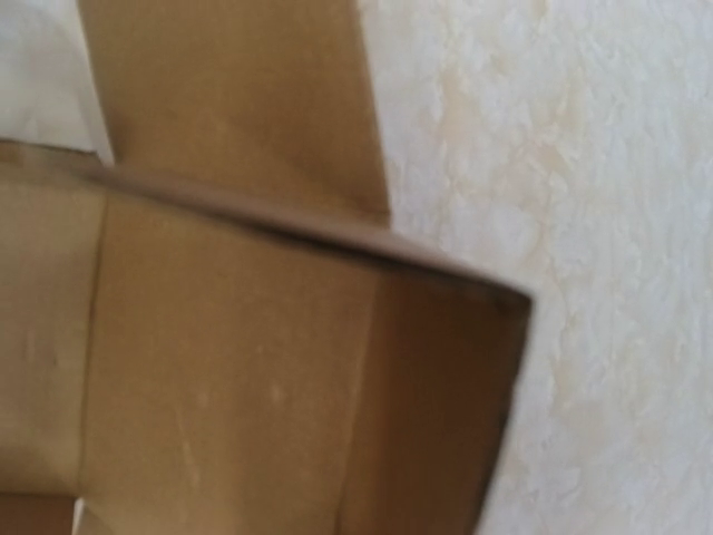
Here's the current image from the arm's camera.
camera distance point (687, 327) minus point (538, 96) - 0.065 m.
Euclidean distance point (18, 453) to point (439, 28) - 0.225 m.
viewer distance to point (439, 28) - 0.228 m.
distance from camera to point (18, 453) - 0.160 m.
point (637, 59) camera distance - 0.285 m.
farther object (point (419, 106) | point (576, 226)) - Point (576, 226).
